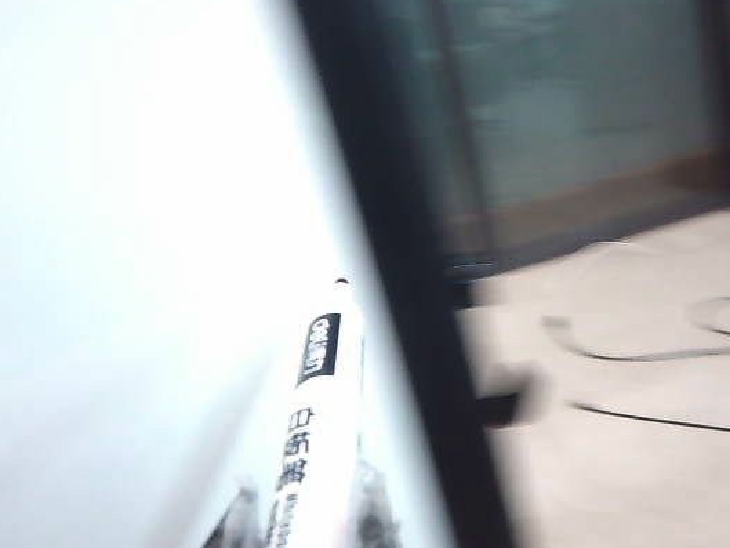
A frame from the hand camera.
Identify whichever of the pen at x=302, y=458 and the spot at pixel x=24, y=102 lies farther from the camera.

the spot at pixel x=24, y=102

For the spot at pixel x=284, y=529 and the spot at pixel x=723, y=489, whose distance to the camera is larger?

the spot at pixel x=723, y=489

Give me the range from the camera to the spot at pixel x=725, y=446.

~142.1 centimeters

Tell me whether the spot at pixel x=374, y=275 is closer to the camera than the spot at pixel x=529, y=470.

yes

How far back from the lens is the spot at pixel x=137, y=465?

~24.4 centimeters

